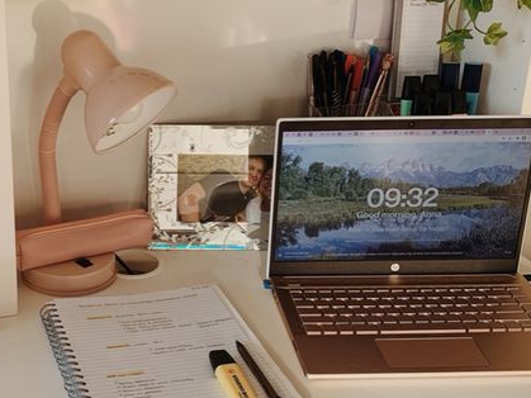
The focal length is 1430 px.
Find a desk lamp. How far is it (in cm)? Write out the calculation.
Location: (104, 131)
Edges: (69, 293), (109, 50)
Size in the image = sqrt((109 - 69)^2 + (293 - 50)^2) = 246 px
Actual size: about 27.2 cm
Distance = focal length * actual size / size in the image = 1430 * 27.2 / 246 = 158.1 cm
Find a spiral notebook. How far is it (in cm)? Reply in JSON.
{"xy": [161, 378], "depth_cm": 145.8}
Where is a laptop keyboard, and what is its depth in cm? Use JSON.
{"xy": [416, 309], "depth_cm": 157.1}
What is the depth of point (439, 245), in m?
1.638
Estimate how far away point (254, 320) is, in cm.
157.4
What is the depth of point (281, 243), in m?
1.630
